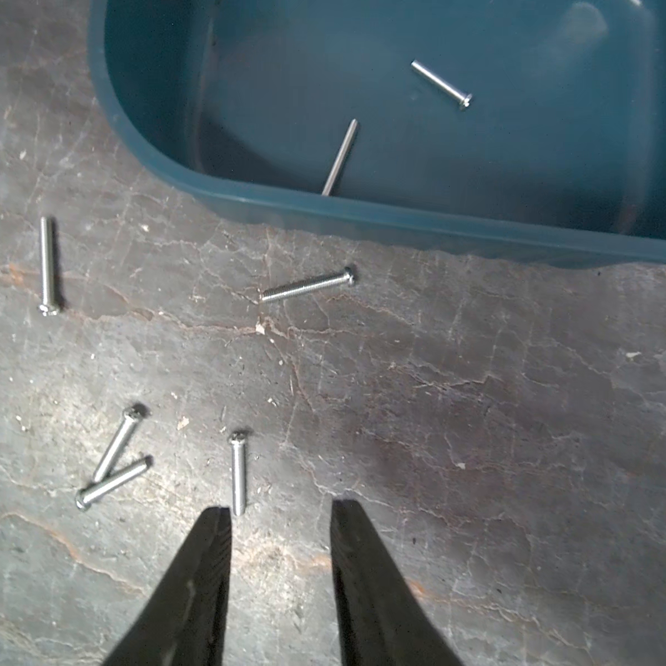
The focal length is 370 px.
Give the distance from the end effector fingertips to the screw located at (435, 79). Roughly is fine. roughly 20 cm
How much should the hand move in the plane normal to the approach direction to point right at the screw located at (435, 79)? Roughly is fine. right by 7 cm, up by 11 cm
